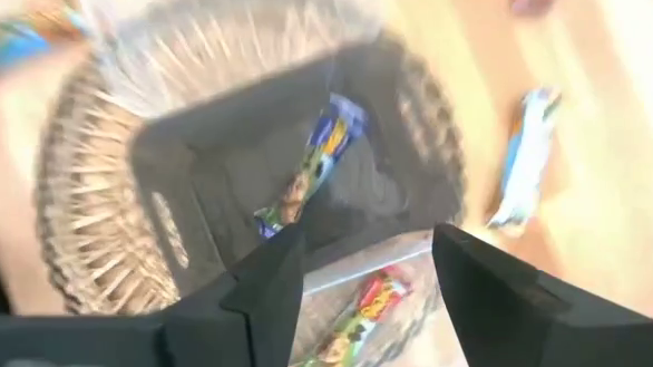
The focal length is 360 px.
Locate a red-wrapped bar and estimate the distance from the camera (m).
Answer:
(362, 318), 0.288 m

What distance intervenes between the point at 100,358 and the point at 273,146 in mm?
288

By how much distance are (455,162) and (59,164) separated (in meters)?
0.352

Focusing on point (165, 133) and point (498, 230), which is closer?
point (165, 133)

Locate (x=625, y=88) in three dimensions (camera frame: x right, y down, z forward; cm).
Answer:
(28.9, -9.2, 34.5)

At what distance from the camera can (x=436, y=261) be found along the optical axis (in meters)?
0.105

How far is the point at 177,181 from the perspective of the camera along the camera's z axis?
0.952ft

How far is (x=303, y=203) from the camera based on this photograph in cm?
30.0

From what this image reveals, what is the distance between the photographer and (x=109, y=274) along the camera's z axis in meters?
0.312

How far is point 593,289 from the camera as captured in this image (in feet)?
1.104

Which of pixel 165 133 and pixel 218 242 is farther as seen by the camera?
pixel 218 242

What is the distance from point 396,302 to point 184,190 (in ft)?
0.645

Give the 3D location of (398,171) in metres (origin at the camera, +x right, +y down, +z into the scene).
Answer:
(0.065, -0.011, 0.327)

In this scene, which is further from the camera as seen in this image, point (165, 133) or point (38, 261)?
point (38, 261)

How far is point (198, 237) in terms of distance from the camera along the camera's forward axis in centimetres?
30.4

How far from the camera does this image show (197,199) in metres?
0.314

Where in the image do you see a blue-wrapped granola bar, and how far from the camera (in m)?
[312,167], 0.294 m

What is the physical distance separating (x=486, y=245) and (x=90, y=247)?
0.333 m

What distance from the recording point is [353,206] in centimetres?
32.1
